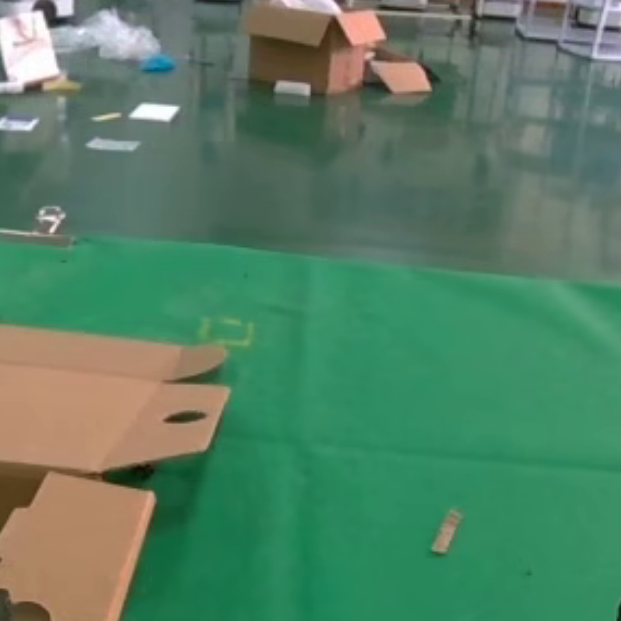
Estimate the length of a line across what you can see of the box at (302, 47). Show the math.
Physical size ~ 57.3 cm
Edges: (250, 43), (367, 54)
Size in pixels = sqrt((367 - 250)**2 + (54 - 43)**2) = 118 px
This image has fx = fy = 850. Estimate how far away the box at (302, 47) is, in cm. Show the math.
Depth = focal length * physical size / size in pixels = 850 * 57.3 / 118 = 412.8 cm
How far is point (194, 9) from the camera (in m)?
5.650
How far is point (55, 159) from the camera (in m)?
3.104
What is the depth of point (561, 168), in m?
3.349
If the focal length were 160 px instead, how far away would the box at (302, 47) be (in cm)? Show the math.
Depth = focal length * physical size / size in pixels = 160 * 57.3 / 118 = 77.7 cm
